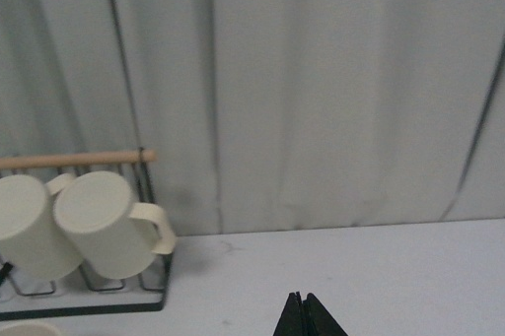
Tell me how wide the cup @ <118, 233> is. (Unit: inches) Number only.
3.0
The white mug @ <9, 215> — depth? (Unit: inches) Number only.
14.3
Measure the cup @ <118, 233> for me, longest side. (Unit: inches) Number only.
4.6
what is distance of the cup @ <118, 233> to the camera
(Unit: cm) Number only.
36.9
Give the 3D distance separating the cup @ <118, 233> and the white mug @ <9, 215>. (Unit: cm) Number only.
10.2
